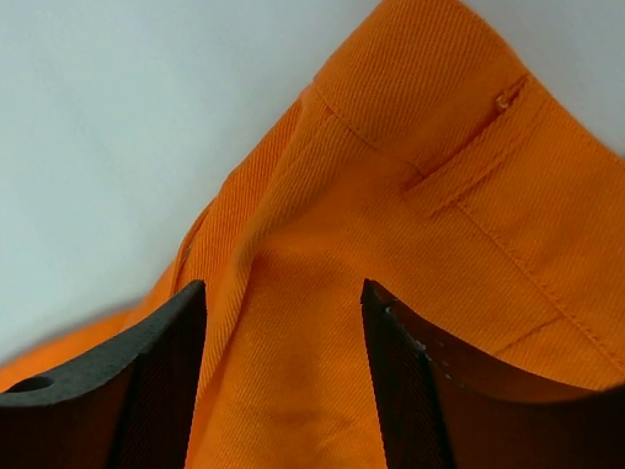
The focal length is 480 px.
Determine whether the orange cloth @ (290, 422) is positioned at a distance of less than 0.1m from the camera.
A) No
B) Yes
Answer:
A) No
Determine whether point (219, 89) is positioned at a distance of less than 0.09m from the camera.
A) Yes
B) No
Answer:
B) No
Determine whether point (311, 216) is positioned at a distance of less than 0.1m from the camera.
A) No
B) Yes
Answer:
A) No
